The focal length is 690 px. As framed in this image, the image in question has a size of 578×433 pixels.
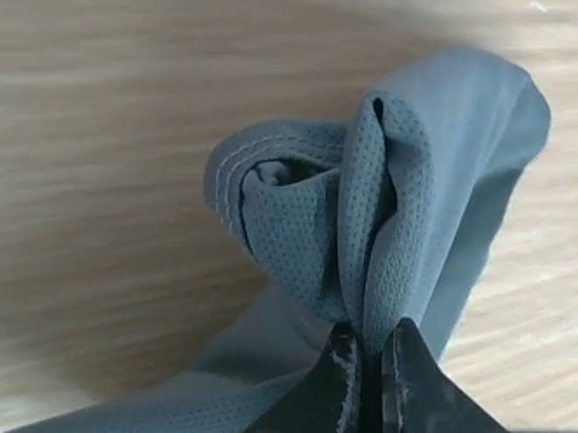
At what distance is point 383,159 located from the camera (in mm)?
144

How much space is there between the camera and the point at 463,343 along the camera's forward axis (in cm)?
33.1

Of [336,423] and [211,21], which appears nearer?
[336,423]

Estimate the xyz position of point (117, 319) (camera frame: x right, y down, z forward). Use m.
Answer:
(-0.061, 0.037, 0.259)

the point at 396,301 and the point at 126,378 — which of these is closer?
the point at 396,301

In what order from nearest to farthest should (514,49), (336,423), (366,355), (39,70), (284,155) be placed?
1. (336,423)
2. (366,355)
3. (284,155)
4. (39,70)
5. (514,49)

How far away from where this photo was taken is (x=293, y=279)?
0.487 ft

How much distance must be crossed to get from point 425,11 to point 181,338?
158 millimetres

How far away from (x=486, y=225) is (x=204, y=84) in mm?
128

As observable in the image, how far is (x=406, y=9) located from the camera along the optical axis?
10.22 inches

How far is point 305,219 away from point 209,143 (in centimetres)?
11.2

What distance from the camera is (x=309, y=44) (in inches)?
9.86

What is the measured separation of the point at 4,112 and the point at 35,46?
2.2 cm

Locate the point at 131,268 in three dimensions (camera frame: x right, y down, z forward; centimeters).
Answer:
(-5.5, 1.9, 25.4)

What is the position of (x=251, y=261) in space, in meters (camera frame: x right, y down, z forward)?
(-0.014, 0.018, 0.271)

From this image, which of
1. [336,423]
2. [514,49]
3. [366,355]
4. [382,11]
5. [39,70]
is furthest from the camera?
[514,49]

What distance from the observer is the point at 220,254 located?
0.871ft

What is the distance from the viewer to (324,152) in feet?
0.51

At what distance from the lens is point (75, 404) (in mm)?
263

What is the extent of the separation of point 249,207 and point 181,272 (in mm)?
119

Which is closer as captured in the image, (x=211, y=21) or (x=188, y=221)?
(x=211, y=21)

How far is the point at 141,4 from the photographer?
0.23 meters

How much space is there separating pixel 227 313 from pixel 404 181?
0.15 metres
